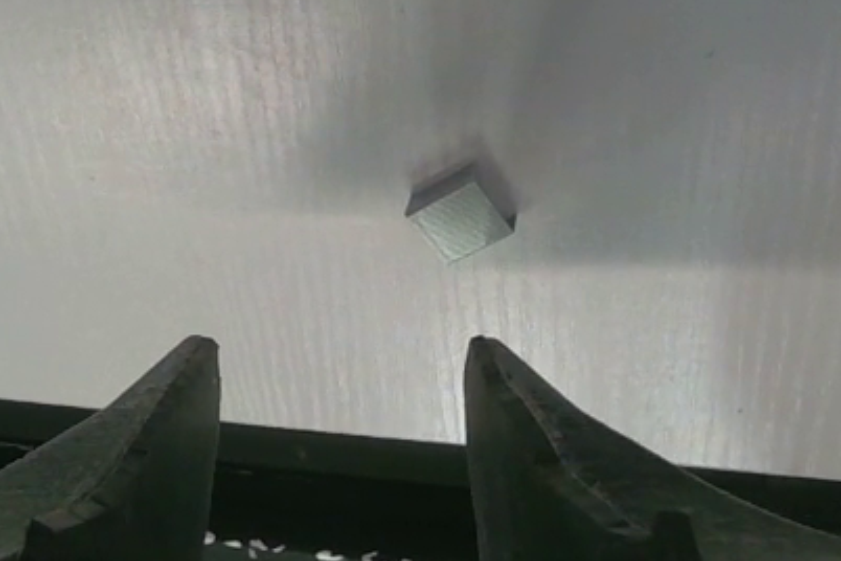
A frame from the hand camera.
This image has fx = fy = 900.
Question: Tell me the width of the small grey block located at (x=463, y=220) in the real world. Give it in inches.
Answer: ~0.6 in.

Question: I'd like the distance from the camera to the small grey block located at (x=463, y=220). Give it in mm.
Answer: ~157 mm.

